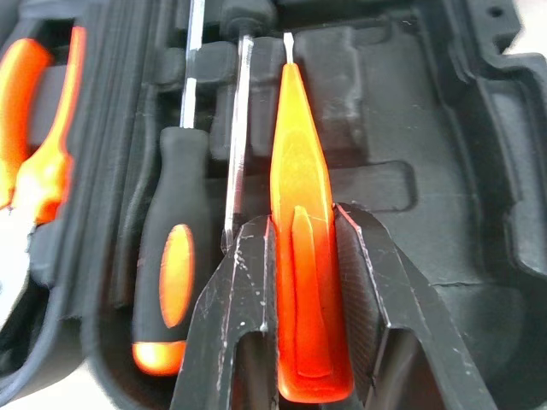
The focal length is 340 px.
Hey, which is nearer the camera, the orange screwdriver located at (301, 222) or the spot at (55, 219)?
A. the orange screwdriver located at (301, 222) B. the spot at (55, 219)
A

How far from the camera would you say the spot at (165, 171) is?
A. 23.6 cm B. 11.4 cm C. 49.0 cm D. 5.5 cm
B

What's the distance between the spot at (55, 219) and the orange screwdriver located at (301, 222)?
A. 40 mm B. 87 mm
B

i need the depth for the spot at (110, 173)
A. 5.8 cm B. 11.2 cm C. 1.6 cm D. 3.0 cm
B

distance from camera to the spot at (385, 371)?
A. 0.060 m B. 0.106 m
A

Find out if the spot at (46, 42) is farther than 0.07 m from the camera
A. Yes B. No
A

